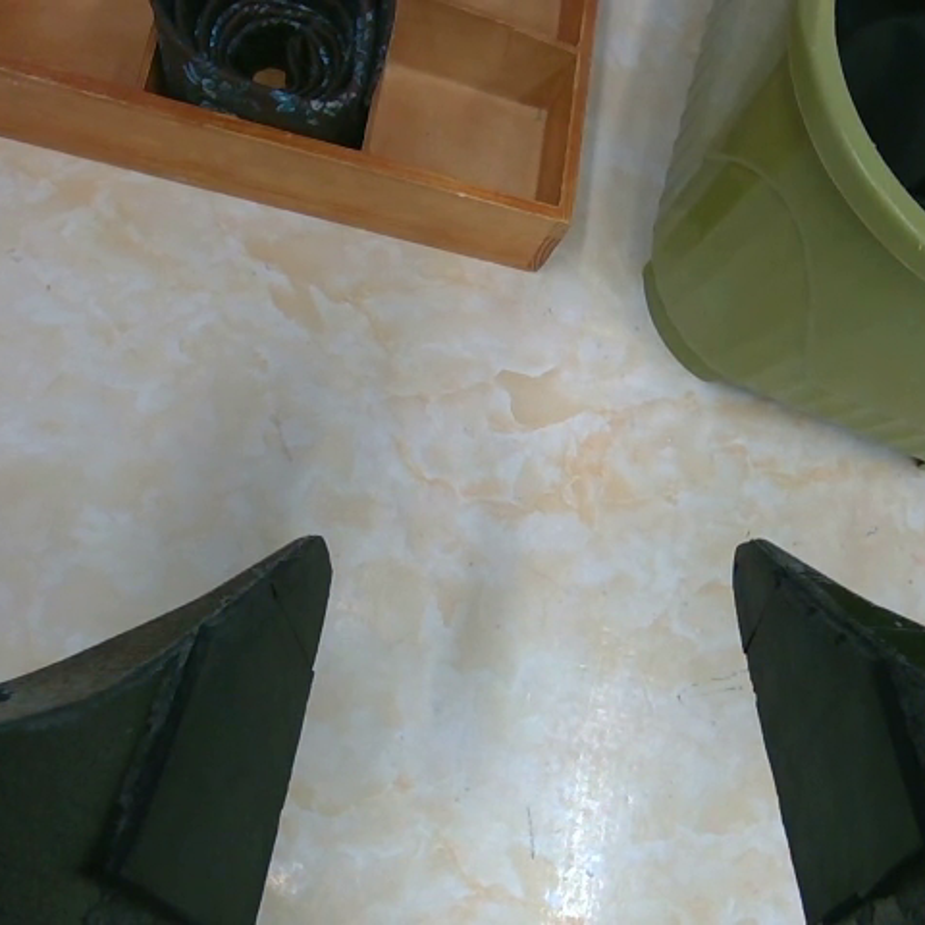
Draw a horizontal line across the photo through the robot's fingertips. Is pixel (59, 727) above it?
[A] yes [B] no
[B]

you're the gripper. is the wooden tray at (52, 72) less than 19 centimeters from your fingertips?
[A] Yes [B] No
[B]

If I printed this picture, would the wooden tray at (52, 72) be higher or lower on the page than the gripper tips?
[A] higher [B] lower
[A]

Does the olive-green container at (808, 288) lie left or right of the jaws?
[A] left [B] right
[B]

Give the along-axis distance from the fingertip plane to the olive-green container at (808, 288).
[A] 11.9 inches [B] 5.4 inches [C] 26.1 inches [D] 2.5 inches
[B]

